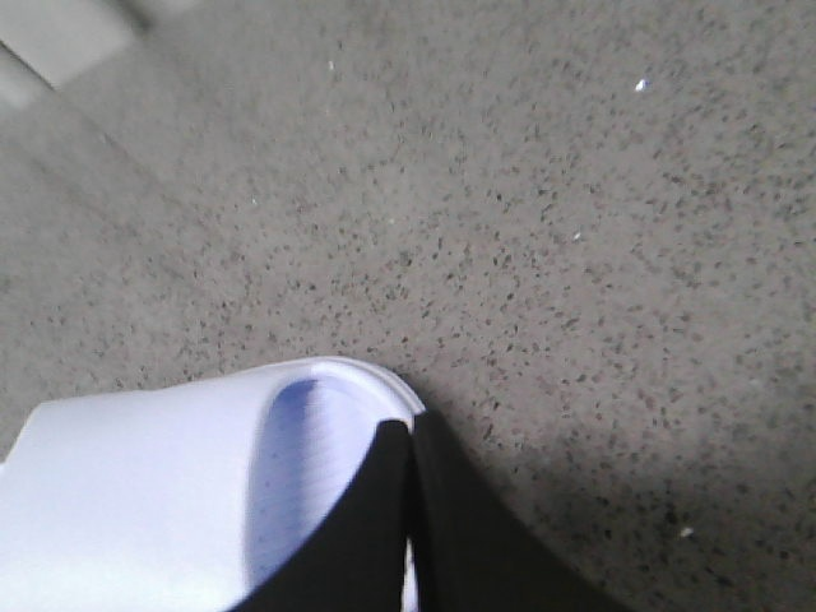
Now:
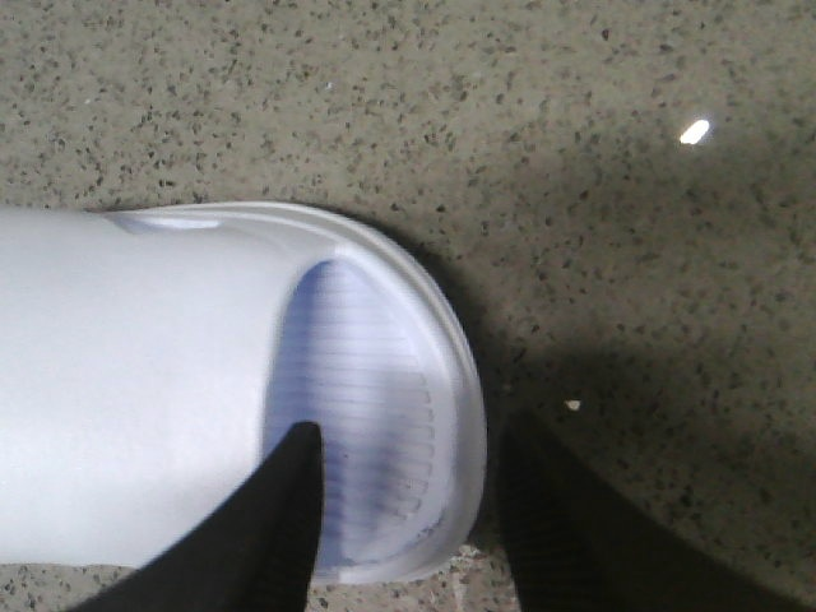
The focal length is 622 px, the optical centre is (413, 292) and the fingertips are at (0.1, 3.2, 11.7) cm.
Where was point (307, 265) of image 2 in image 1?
[288, 381]
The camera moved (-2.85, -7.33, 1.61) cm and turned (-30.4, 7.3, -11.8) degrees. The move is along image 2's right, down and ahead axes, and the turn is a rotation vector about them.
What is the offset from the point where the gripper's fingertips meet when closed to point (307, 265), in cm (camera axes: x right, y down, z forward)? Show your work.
Same point in image 1: (288, 381)
Lens distortion: small
Without the rotation = (288, 381) rotated by (30.4, -7.3, 11.8) degrees = (207, -5)
Parallax in y = -5 − 265 = -270 px
Pixels from centre = -5 − 292 = -297 px
Depth = (focal length × move down − pixels from centre × move ahead) / parallax = (622 × (-7.33) − (-297) × 1.61) / (-270) = (-4559.26 − (-478.17)) / (-270) = -4081.09 / (-270) = 15.1 cm
Right of the camera = (x − centre x) × depth / focal length = (307 − 413) × 15.1 / 622 = -2.6 cm
Down from the camera = (y − centre y) × depth / focal length = (265 − 292) × 15.1 / 622 = -0.7 cm
Offset = (right, down, depth) − fingertips = (-2.6, -0.7, 15.1) − (0.1, 3.2, 11.7) = (-2.7, -3.9, 3.4) cm
Between the fingers? no
